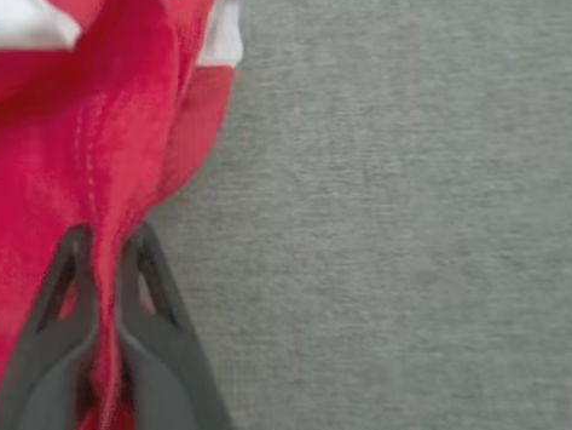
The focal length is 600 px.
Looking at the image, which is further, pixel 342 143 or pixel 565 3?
pixel 565 3

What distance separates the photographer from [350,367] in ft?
0.477

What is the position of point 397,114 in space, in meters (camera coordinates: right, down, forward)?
(0.027, -0.026, 0.167)

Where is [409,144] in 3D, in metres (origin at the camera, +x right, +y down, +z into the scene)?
(0.029, -0.018, 0.165)

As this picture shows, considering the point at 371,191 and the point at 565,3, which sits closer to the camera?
the point at 371,191

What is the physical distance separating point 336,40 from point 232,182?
5.1cm

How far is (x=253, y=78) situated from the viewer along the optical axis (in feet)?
0.544

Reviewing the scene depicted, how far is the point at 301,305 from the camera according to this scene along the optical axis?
0.148m

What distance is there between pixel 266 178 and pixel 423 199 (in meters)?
0.037

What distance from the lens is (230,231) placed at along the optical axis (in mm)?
151

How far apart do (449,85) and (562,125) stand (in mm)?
28

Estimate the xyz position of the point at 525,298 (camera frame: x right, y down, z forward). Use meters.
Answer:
(0.051, 0.019, 0.156)

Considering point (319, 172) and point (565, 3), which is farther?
point (565, 3)

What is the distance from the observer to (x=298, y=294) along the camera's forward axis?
0.488 ft

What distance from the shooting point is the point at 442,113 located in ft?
0.553

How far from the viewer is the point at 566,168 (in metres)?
0.168

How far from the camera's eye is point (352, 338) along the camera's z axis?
0.484ft

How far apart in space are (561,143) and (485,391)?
64 millimetres

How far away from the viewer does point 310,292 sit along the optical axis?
14.9 centimetres

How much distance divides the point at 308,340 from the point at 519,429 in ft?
0.151
